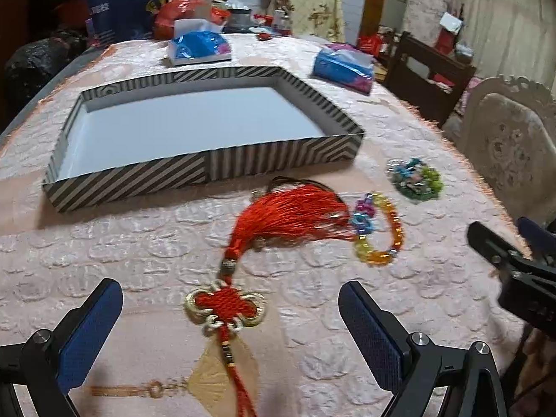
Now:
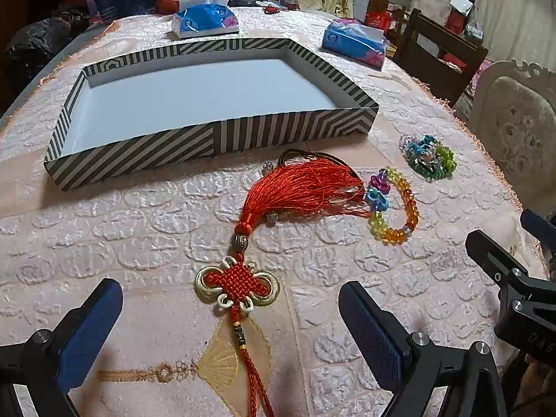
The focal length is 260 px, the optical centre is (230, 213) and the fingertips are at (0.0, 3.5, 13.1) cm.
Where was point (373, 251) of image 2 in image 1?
[358, 273]
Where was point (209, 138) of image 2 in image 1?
[200, 167]
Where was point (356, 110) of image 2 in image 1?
[342, 137]
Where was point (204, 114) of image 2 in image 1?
[197, 142]
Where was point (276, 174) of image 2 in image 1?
[264, 201]
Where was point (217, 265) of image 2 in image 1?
[206, 288]
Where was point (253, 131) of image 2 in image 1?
[243, 159]
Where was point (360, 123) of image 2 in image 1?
[346, 149]
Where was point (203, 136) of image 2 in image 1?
[195, 165]
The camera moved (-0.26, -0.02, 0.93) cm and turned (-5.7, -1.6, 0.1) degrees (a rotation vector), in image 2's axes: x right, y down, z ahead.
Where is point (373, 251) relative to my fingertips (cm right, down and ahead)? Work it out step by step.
Same point in image 1: (358, 273)
Lens distortion: too large to triangulate
Depth ≈ 17.2 cm
Right of the camera ≈ 10.7 cm
Down from the camera ≈ 2.9 cm
Offset = (right, down, depth) - fingertips = (10.7, 2.9, 17.2) - (0.0, 3.5, 13.1) = (10.7, -0.6, 4.1) cm
Between the fingers? no
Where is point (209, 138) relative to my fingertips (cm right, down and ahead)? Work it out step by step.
Same point in image 1: (200, 167)
Lens distortion: small
Corrected for the turn = (200, 167) rotated by (5.7, 1.6, -0.1) degrees = (207, 140)
Shift in x = 207 - 209 = -2 px, too small to triangulate
Depth ≈ 20.6 cm
Right of the camera ≈ -1.7 cm
Down from the camera ≈ -6.1 cm
Offset = (right, down, depth) - fingertips = (-1.7, -6.1, 20.6) - (0.0, 3.5, 13.1) = (-1.7, -9.6, 7.5) cm
Between the fingers? no
